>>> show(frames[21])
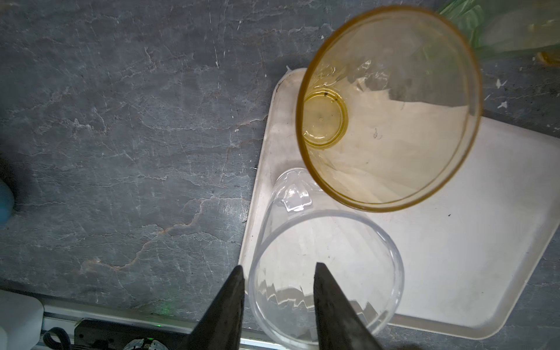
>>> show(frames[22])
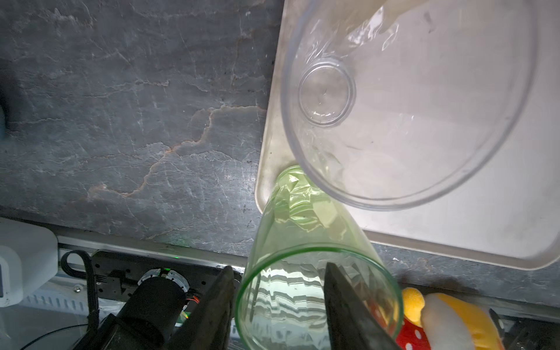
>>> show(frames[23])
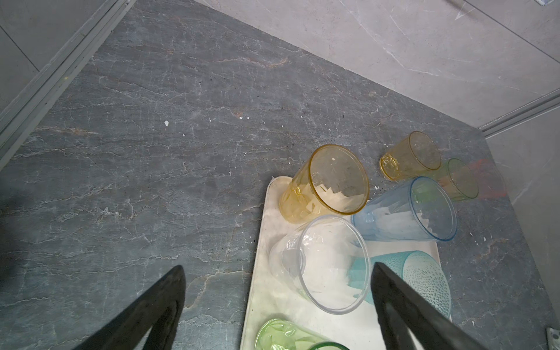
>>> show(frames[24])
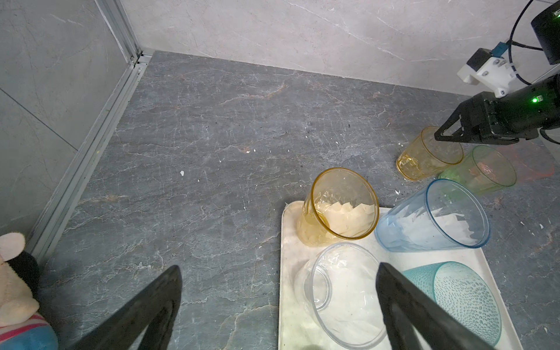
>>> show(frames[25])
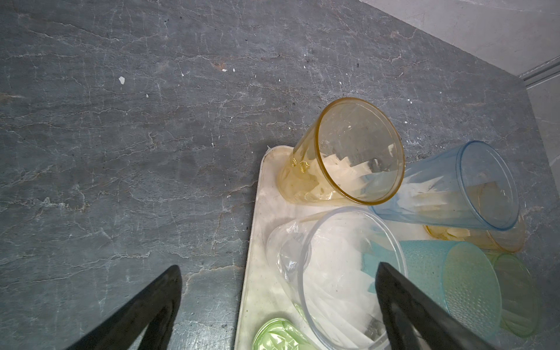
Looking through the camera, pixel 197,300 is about 21.7cm away.
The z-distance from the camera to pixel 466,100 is 47.0cm.
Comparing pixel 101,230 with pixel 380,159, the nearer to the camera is pixel 380,159.
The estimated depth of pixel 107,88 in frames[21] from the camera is 21.5cm.
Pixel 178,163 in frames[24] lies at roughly 37.8cm from the camera.
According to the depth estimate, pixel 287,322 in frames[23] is 25.6cm from the camera.
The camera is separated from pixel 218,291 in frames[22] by 7.7cm.
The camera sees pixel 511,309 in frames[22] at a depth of 28.3cm.
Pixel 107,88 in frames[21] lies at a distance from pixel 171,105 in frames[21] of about 7.0cm.
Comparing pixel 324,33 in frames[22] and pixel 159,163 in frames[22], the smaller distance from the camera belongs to pixel 324,33 in frames[22].
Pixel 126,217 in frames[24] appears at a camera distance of 32.2cm.
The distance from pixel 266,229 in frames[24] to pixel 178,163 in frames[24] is 20.6cm.
